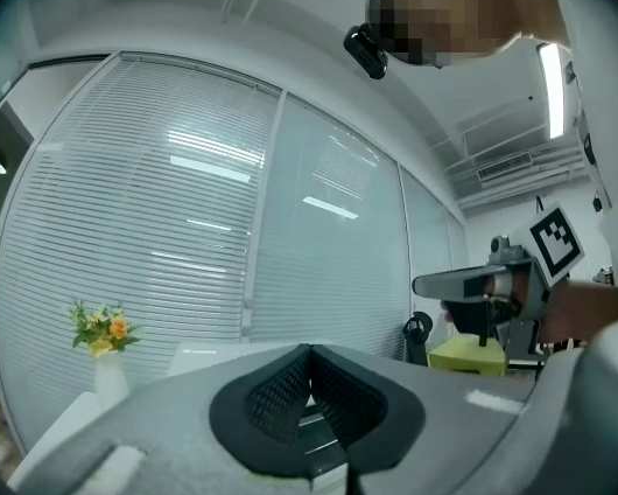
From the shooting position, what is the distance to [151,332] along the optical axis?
0.387m

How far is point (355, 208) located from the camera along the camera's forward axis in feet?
3.117

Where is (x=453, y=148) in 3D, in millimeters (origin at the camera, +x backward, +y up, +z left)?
(-2187, 1613, -2280)

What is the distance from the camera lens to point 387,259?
3.364 ft

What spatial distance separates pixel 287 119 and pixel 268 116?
102 millimetres

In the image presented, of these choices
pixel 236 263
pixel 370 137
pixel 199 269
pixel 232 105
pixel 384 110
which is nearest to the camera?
pixel 199 269

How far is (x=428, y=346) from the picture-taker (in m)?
1.222

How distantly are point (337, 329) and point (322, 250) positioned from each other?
36.4cm

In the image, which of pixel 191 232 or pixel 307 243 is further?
pixel 307 243

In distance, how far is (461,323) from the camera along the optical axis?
0.164 metres

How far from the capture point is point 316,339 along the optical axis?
26.25 inches

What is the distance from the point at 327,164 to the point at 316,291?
0.665 m

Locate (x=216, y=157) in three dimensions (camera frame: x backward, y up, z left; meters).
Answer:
(-0.612, 0.363, 0.361)

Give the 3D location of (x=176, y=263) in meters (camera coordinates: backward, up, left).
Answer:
(-0.475, -0.043, 0.418)

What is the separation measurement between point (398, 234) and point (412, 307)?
0.531m

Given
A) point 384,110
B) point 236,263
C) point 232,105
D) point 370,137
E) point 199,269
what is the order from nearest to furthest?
point 199,269, point 236,263, point 232,105, point 370,137, point 384,110

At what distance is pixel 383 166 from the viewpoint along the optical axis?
1243mm

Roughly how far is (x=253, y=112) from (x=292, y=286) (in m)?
0.855

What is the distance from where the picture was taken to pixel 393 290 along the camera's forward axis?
1007mm

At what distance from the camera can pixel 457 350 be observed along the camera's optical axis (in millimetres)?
1099

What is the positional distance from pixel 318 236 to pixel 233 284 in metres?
0.409

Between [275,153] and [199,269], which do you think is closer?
[199,269]

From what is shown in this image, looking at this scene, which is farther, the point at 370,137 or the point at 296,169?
the point at 370,137
